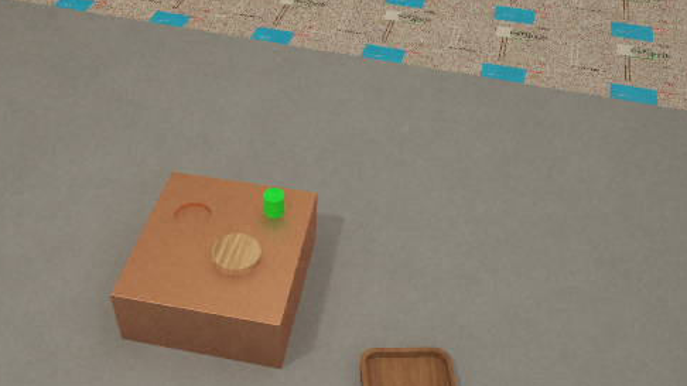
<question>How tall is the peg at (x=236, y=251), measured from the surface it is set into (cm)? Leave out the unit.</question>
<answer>0.8</answer>
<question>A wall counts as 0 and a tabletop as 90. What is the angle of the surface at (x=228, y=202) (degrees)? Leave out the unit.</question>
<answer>90</answer>
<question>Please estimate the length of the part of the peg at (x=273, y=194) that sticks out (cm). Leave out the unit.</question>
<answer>2.1</answer>
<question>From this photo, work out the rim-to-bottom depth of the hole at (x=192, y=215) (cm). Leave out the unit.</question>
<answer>0.5</answer>
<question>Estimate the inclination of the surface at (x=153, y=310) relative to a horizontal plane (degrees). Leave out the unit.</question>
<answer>89</answer>
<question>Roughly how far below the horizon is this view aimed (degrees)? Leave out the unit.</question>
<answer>43</answer>
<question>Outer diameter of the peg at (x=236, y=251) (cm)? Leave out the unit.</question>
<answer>4.3</answer>
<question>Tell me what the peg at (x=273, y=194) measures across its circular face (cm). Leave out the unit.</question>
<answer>1.9</answer>
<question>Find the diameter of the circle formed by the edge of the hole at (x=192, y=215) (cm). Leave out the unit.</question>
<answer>3.5</answer>
